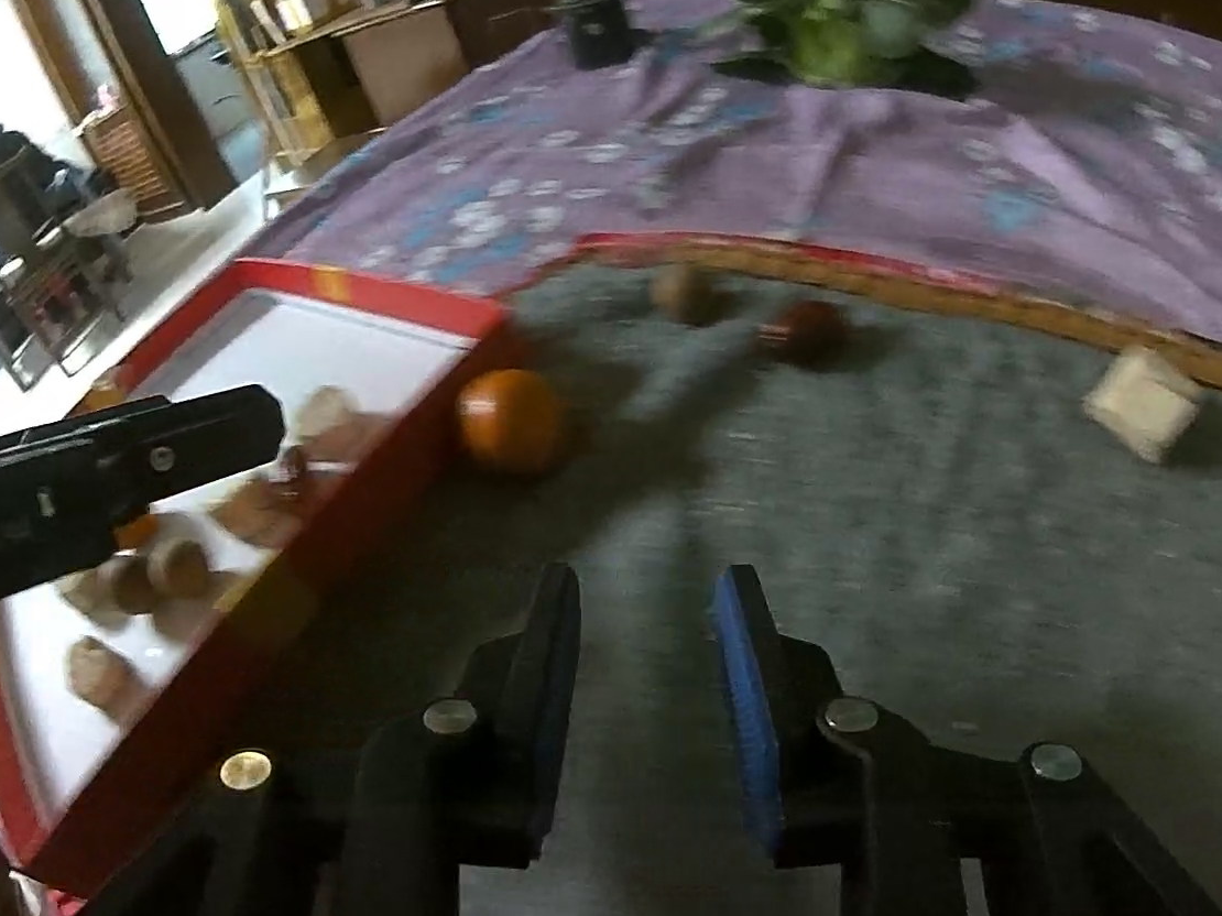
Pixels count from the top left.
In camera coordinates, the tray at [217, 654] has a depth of 160 mm.
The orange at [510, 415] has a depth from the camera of 201 mm.
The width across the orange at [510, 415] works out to 32 mm.
